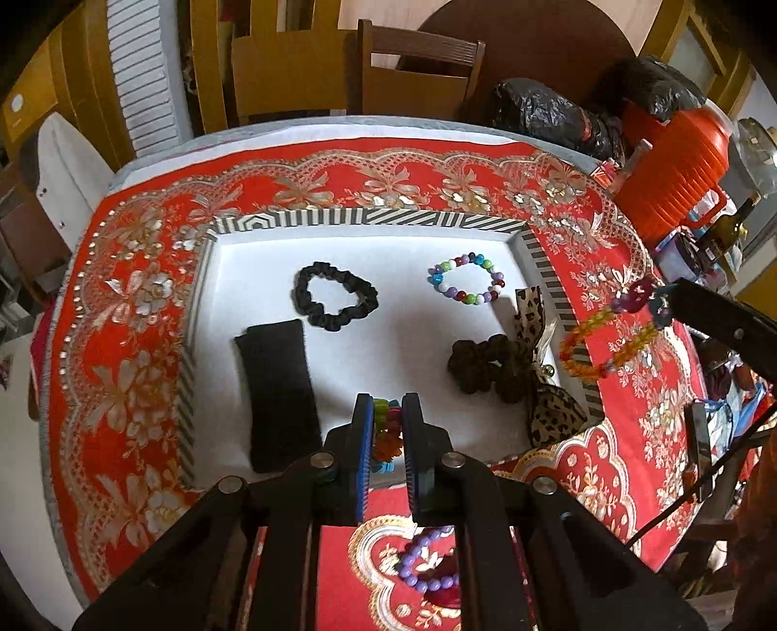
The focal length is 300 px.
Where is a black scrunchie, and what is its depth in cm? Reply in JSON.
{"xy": [357, 286], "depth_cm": 25.3}
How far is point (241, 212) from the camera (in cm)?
28.8
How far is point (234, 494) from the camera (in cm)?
6.2
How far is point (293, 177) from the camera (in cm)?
32.7
